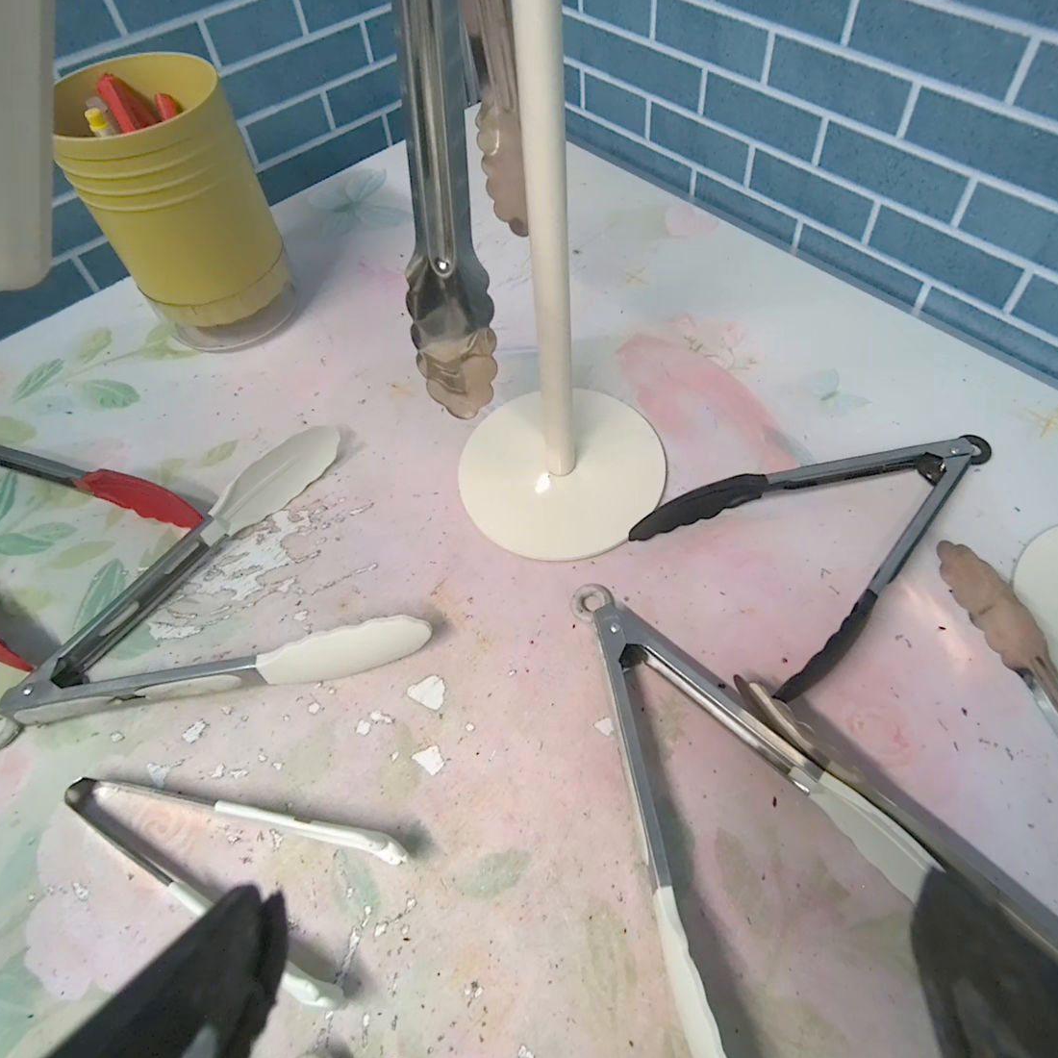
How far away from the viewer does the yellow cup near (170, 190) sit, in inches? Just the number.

16.6

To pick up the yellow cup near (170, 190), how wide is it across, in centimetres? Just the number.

10.6

